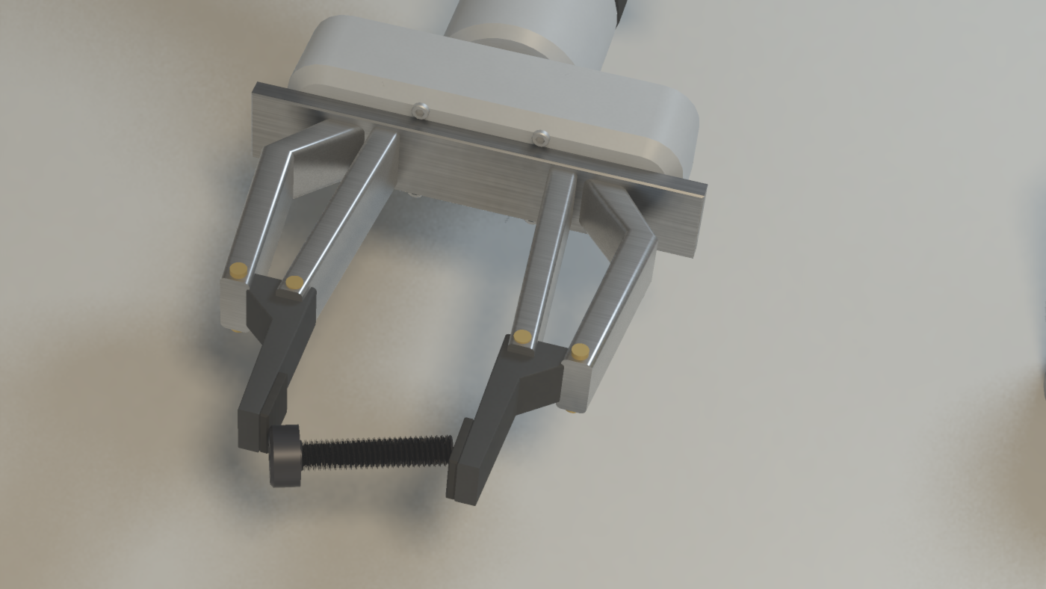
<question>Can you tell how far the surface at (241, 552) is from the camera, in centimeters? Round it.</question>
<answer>66 cm</answer>
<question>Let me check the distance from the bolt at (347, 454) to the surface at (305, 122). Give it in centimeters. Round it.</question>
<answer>12 cm</answer>
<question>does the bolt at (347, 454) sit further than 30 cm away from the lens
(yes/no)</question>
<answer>Yes</answer>
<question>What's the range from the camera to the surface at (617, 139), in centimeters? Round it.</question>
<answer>65 cm</answer>
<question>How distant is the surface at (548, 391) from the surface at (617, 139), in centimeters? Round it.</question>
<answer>8 cm</answer>
